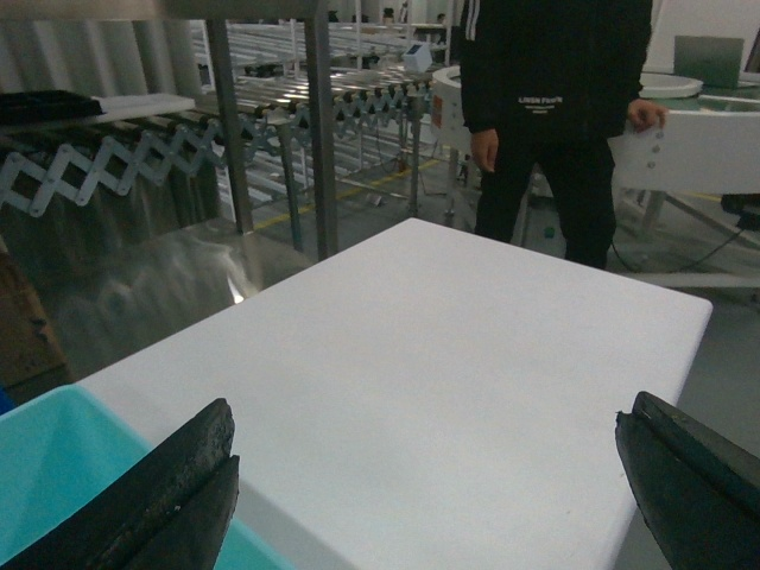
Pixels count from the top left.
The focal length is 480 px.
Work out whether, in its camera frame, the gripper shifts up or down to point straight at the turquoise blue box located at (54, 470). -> Down
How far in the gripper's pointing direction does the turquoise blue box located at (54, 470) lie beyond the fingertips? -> 154 mm
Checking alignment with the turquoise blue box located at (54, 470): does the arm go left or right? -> Left
